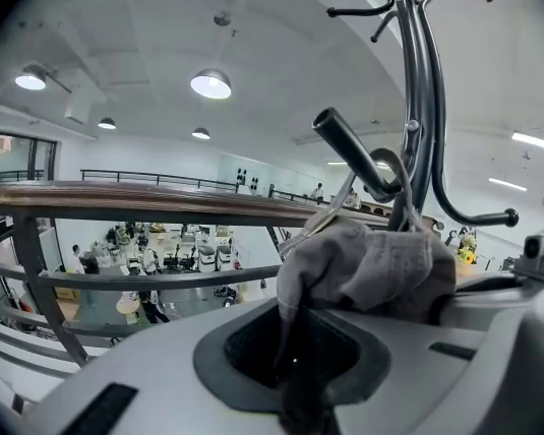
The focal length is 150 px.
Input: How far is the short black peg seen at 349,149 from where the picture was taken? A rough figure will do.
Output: about 7 centimetres
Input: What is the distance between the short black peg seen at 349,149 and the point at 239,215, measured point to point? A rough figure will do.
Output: about 31 centimetres
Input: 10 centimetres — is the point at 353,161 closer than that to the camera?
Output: yes
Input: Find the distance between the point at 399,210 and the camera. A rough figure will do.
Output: about 13 centimetres
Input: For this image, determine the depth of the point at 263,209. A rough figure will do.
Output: about 39 centimetres
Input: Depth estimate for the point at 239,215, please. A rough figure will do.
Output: about 36 centimetres
